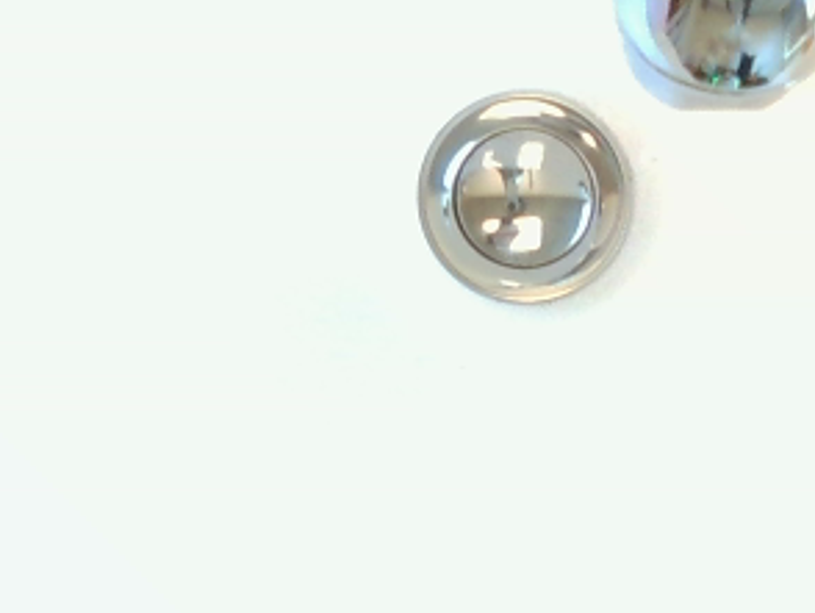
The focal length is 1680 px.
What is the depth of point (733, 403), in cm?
44.1
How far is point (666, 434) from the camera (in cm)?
44.1
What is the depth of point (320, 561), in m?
0.444
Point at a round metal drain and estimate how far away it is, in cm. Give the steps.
Pixel: (528, 178)
Edge pixels: (449, 124), (598, 273)
Size in the image = √((598 − 449)² + (273 − 124)²) = 211 px
Actual size ≈ 5.5 cm
Depth = focal length × actual size / size in the image = 1680 × 5.5 / 211 = 43.8 cm
